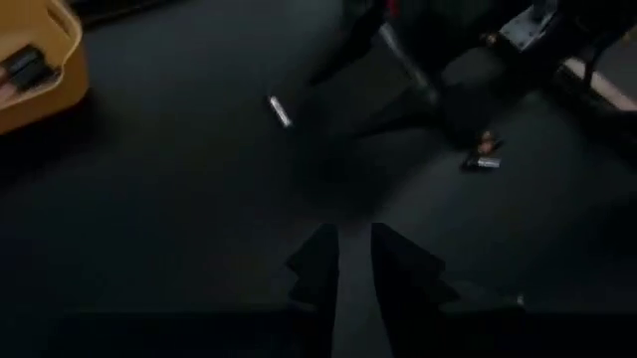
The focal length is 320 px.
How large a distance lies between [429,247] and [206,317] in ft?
0.990

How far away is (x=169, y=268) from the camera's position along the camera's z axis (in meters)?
0.229

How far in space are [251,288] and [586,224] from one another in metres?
0.416

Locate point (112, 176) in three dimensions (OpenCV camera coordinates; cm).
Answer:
(-15.9, -0.4, 24.4)

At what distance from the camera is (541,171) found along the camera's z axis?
1.369 feet

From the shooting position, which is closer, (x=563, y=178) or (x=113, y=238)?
(x=113, y=238)

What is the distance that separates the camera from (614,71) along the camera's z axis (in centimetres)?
61.1

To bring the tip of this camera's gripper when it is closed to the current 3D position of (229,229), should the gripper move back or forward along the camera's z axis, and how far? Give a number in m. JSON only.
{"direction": "forward", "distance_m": 0.145}

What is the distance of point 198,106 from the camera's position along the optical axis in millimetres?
296

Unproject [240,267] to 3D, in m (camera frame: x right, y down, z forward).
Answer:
(-0.061, 0.064, 0.245)

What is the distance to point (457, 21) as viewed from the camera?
228 mm

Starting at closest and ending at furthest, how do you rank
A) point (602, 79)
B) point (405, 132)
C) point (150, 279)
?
1. point (150, 279)
2. point (405, 132)
3. point (602, 79)

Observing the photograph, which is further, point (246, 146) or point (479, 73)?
point (479, 73)

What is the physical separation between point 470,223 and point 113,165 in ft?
1.100

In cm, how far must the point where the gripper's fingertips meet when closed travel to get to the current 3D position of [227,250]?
16.3

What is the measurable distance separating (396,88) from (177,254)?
1.008 ft

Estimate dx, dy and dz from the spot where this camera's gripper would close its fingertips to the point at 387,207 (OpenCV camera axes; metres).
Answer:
(0.055, 0.005, 0.204)

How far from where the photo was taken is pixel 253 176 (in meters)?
0.282

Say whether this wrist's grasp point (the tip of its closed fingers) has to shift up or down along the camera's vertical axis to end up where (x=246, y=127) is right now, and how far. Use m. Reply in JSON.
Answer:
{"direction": "up", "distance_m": 0.070}

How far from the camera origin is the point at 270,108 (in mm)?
321

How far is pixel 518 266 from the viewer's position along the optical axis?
1.093ft

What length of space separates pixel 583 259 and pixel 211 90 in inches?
17.71

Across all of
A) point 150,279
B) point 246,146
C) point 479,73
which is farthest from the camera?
point 479,73

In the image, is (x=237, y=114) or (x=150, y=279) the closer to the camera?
(x=150, y=279)

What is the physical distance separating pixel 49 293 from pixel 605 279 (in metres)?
0.525

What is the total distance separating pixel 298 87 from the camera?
0.347 m

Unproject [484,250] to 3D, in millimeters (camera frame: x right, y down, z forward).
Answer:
(168, 70, 328)
